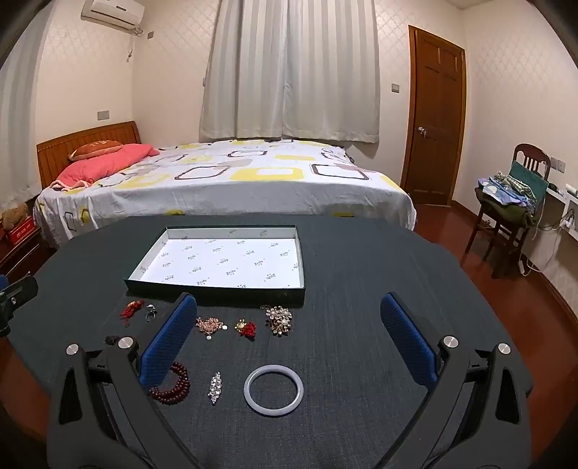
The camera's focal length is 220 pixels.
Between the point at <427, 337> and the point at <163, 174>, the greater distance from the camera belongs to the point at <163, 174>.
Measured from the camera, the point at <248, 154> is 1197 mm away.
The point at <417, 105> and the point at <419, 346> differ in depth, and the closer of them is the point at <419, 346>.
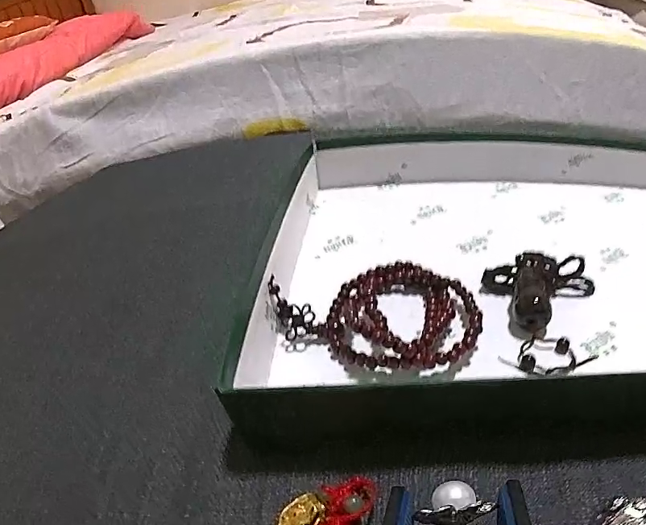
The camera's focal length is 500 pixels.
Between the point at <167, 184> and the point at <346, 57>, the greater distance from the camera belongs to the point at <346, 57>.
Measured from the camera, the point at <561, 454> is 145 mm away.
The point at <390, 169> and the point at <349, 80> differ in depth, and the closer of them is the point at <390, 169>.
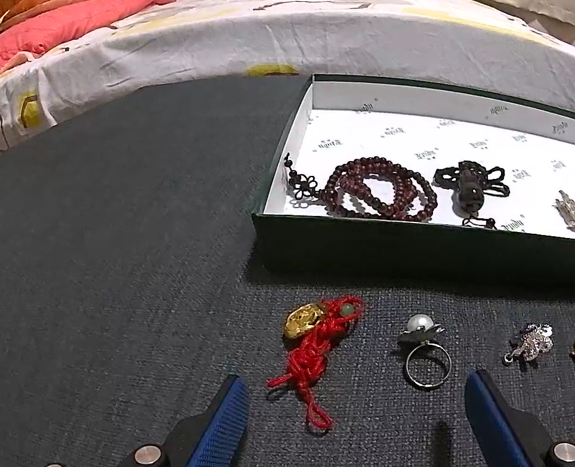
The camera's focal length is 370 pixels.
Between the point at <280, 2> and the point at <196, 399>, the greater distance from the camera belongs to the point at <280, 2>.
Measured from the camera, the point at <90, 238> is 219 mm away.
The point at <161, 137> and the point at <392, 350> differ in depth, and the closer of them is the point at <392, 350>.
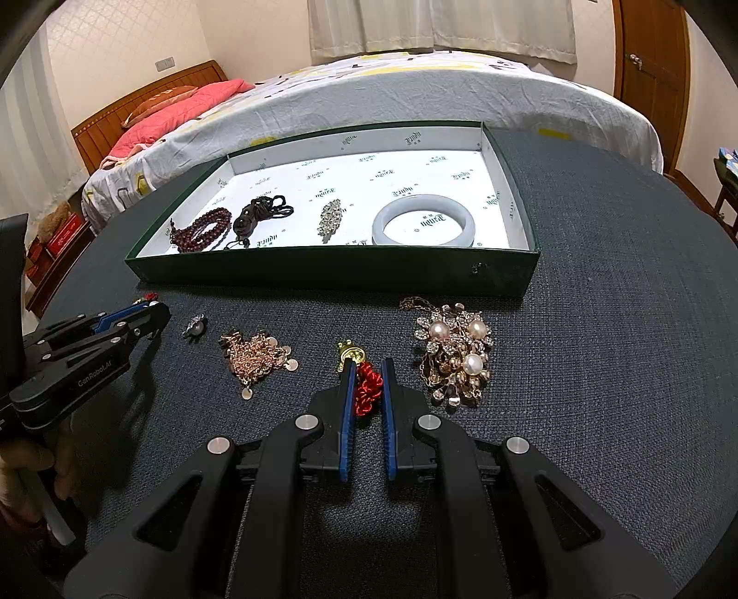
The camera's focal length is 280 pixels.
Between the point at <399, 76> and the point at <355, 454>, the greater distance from the camera belongs to the point at <399, 76>.
Measured from the camera, the point at <378, 502> is 92 mm away.
The point at <561, 187> and the point at <590, 365> differ in depth, and the closer of them is the point at <590, 365>.
